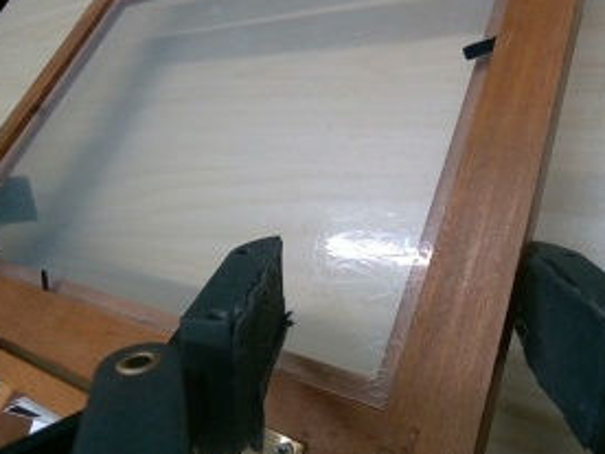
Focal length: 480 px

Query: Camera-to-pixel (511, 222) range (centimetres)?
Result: That's 8.2 centimetres.
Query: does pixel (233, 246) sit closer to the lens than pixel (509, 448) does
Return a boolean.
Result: false
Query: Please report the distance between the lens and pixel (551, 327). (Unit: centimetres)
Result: Somewhere near 7.4 centimetres.
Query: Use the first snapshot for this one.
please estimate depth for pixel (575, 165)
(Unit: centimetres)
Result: 13.5 centimetres from the camera.
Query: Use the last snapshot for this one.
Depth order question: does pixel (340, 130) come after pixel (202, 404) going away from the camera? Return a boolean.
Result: true
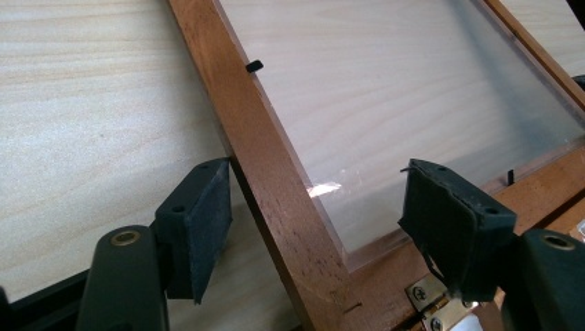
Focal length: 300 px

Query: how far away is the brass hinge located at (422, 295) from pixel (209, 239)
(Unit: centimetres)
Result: Roughly 6.5 centimetres.
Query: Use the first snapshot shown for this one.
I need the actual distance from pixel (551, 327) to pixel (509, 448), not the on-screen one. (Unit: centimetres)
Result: Just about 5.6 centimetres.
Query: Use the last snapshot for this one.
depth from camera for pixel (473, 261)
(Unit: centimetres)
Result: Pixel (473, 261) sits about 6.8 centimetres away.
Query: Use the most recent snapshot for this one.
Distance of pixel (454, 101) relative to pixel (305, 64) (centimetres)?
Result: ~12.1 centimetres
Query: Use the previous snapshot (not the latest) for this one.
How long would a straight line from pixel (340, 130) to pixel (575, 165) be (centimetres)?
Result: Somewhere around 8.9 centimetres.
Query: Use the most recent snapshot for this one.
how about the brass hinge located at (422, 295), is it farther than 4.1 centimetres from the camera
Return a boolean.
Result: true
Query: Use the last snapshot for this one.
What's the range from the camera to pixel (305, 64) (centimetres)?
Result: 16.6 centimetres.
